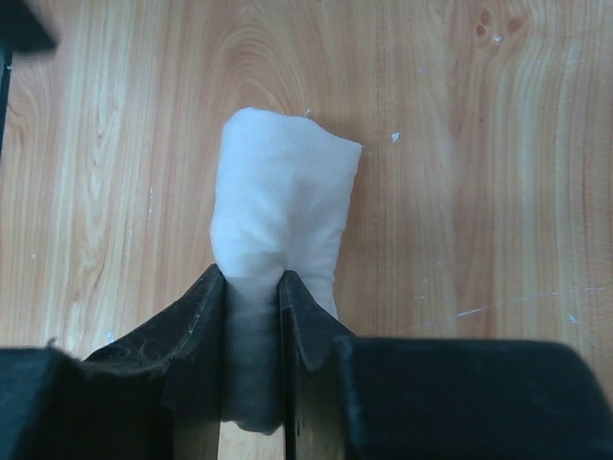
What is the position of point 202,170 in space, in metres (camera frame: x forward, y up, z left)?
(0.194, 0.029, 0.050)

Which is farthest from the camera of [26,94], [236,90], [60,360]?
[26,94]

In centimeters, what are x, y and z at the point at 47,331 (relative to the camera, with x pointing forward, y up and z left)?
(21.2, -5.5, 14.1)

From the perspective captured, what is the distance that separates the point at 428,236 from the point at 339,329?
0.083 metres

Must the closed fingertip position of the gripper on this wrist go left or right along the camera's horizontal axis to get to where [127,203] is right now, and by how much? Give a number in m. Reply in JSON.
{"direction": "left", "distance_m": 0.074}

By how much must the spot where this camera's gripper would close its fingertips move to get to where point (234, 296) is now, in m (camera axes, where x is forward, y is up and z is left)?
(-0.025, -0.003, 0.003)

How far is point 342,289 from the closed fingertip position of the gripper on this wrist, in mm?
39

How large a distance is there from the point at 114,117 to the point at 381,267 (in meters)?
0.161

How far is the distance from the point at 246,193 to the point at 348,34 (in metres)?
0.095

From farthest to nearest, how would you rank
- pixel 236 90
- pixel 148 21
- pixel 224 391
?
pixel 148 21
pixel 236 90
pixel 224 391

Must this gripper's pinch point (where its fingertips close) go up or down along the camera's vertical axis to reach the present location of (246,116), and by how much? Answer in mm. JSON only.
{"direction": "up", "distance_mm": 56}

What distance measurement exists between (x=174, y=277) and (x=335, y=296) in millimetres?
78

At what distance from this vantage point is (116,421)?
5.1cm

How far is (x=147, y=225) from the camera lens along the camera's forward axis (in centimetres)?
20.0

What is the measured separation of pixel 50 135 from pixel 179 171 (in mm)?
96

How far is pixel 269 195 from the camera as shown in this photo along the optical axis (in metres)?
0.132

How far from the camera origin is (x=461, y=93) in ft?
0.535

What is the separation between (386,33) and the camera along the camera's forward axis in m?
0.174

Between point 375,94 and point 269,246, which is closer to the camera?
point 269,246

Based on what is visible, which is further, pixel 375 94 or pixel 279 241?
pixel 375 94

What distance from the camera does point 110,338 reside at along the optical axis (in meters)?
0.199

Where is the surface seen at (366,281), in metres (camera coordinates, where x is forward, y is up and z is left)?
(0.166, -0.020, -0.023)

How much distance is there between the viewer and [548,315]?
0.482 feet

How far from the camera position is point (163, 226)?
0.197m

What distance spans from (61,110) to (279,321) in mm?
196

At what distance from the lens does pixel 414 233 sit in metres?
0.163

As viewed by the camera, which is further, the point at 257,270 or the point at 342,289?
the point at 342,289
